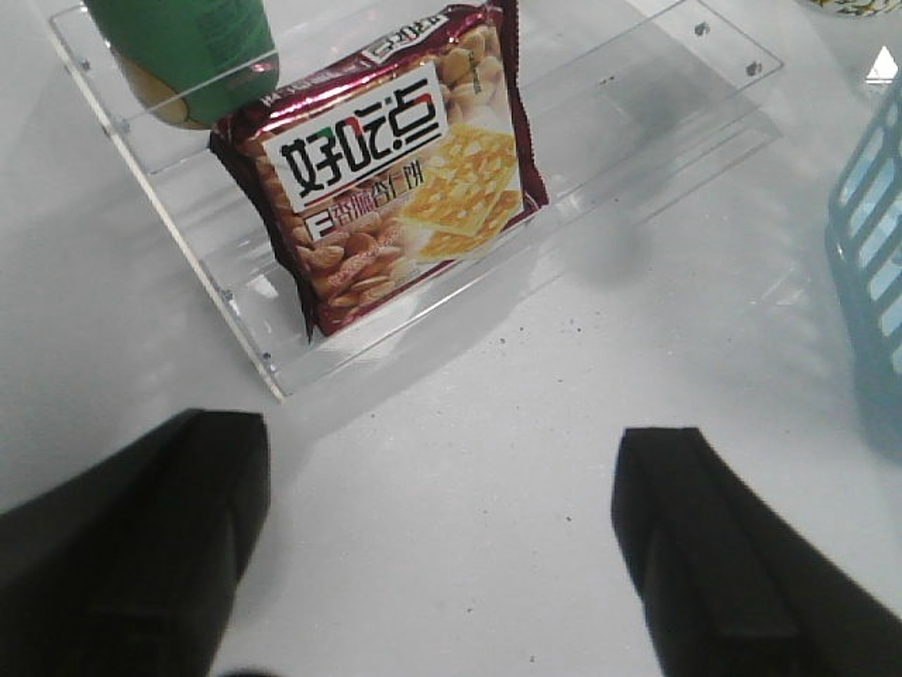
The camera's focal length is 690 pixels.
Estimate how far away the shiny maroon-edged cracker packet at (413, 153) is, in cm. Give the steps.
Actual span ≈ 13.2 cm
Endpoints: (269, 229), (519, 99)
Span in pixels = √((519 - 269)² + (229 - 99)²) = 282 px
Depth = focal length × actual span / span in pixels = 690 × 13.2 / 282 = 32.3 cm
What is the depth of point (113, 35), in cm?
26.5
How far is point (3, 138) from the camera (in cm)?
43.4
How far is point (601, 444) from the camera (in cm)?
33.2
